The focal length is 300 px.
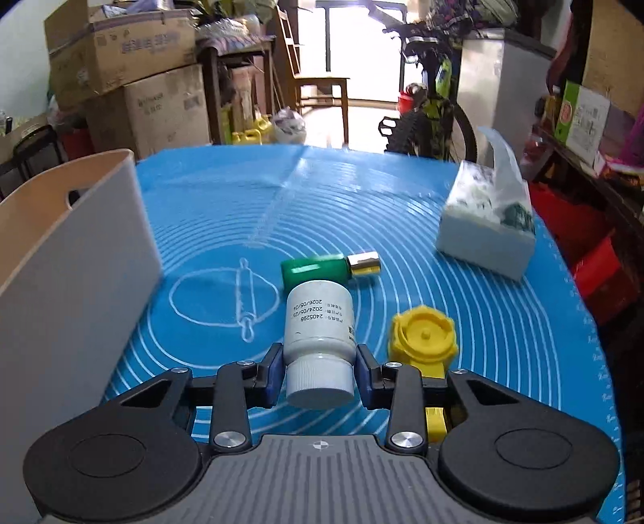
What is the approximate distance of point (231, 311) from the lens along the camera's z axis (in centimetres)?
22.1

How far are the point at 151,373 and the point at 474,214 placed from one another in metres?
0.278

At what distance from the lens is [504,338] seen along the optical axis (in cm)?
19.5

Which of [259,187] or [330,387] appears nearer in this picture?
[330,387]

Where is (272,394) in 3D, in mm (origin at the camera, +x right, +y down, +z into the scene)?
(-17, 38, 97)

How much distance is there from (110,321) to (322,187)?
27.7 cm

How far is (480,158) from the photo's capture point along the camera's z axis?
116.3cm

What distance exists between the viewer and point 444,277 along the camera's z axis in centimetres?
24.1

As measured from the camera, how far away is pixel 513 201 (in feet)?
0.666

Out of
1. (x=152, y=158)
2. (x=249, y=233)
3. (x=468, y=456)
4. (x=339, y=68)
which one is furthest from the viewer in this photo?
(x=339, y=68)

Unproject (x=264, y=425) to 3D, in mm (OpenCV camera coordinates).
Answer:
(-33, 81, 159)

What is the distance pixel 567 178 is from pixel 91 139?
1658 millimetres

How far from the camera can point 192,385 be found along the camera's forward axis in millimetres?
85

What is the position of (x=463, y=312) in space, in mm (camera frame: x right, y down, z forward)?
(109, 22, 213)

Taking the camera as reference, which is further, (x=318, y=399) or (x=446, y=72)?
(x=446, y=72)

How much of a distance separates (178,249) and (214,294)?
83 millimetres

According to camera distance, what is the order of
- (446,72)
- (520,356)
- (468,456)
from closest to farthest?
(468,456), (520,356), (446,72)

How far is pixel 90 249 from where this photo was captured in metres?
0.141

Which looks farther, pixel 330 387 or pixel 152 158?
pixel 152 158

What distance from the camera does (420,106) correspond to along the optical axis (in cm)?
74.5

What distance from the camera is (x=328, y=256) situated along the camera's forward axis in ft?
0.743

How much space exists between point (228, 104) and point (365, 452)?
4.627ft

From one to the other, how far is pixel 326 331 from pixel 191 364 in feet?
0.383
